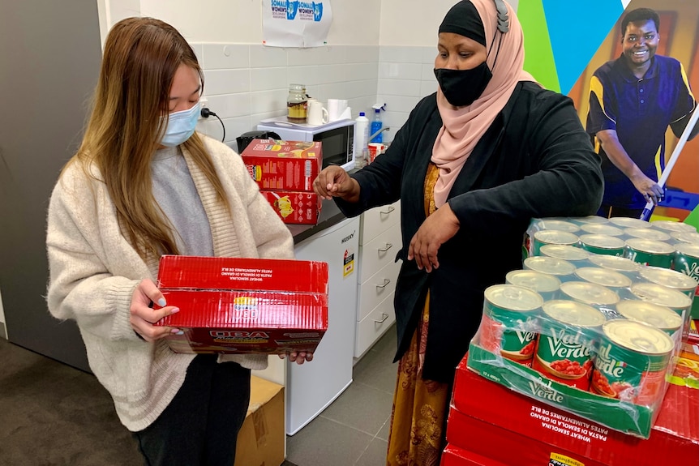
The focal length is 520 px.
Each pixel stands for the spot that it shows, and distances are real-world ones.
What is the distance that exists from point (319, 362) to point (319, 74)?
158cm

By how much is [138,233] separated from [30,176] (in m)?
1.55

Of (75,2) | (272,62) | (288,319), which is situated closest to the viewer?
(288,319)

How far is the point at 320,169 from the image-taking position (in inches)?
82.4

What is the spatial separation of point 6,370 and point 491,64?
260cm

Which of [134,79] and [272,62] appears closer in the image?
[134,79]

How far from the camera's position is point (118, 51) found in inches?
42.0

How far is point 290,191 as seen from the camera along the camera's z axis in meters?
1.92

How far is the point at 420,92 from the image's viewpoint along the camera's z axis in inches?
133

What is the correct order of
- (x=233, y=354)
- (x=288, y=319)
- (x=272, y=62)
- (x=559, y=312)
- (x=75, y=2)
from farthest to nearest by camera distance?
(x=272, y=62), (x=75, y=2), (x=233, y=354), (x=288, y=319), (x=559, y=312)

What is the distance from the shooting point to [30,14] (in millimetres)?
2025

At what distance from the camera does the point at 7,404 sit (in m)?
2.29

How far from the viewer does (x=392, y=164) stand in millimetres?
1566

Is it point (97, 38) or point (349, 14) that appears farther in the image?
point (349, 14)

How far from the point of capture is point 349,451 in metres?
2.14

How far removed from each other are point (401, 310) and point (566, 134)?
64cm

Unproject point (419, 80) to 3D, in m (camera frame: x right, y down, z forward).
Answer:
(0.45, -0.98, 3.36)

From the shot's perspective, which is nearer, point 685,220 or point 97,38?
point 97,38

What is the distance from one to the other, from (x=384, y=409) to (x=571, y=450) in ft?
5.74

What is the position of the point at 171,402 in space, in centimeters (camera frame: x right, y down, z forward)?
(-41, 39, 119)

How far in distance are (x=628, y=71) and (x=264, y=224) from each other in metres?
2.11

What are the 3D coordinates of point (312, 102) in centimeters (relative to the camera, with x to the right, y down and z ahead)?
(-17, -62, 246)

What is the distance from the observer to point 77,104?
2061 millimetres
